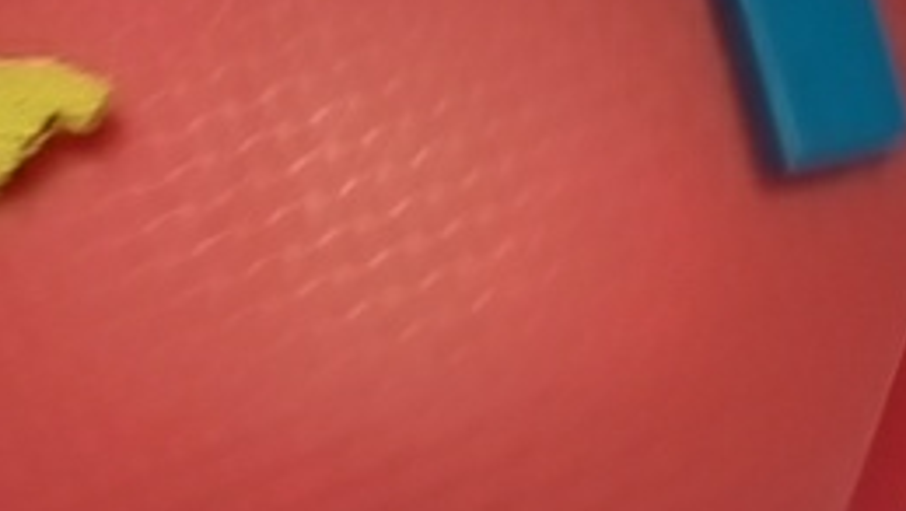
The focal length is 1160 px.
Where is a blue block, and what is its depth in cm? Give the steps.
Position in the image: (827, 106)
Opposite edges: (732, 43), (877, 0)
Span in the image = sqrt((877 - 732)^2 + (43 - 0)^2) = 151 px
Actual span ≈ 4.0 cm
Distance from the camera = focal length * actual span / span in the image = 1160 * 4.0 / 151 = 30.7 cm
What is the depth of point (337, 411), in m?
0.285
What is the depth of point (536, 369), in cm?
28.9
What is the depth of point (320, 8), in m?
0.296
